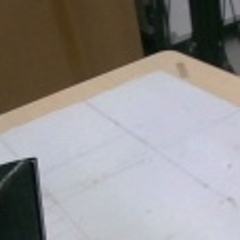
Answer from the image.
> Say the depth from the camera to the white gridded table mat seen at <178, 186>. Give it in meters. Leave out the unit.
0.460
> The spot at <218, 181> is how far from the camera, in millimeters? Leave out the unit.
452
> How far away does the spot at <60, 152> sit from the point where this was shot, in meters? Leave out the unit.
0.568
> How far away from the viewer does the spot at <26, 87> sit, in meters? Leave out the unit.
2.075
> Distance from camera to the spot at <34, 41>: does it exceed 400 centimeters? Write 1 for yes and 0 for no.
0
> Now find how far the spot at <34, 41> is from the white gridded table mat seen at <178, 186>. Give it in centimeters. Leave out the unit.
167.0
